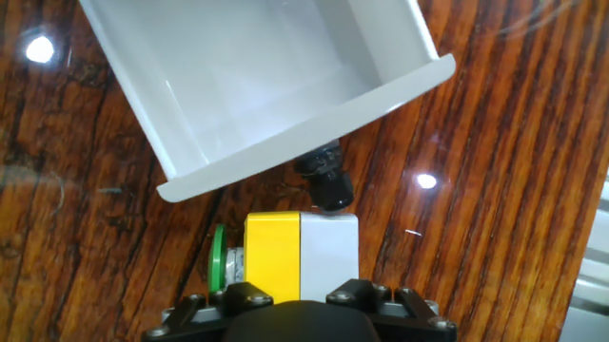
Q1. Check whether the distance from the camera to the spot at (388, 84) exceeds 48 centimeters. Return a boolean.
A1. False

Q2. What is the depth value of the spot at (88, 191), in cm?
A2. 30.0 centimeters

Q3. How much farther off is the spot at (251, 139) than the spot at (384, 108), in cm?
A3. 8.4 centimeters

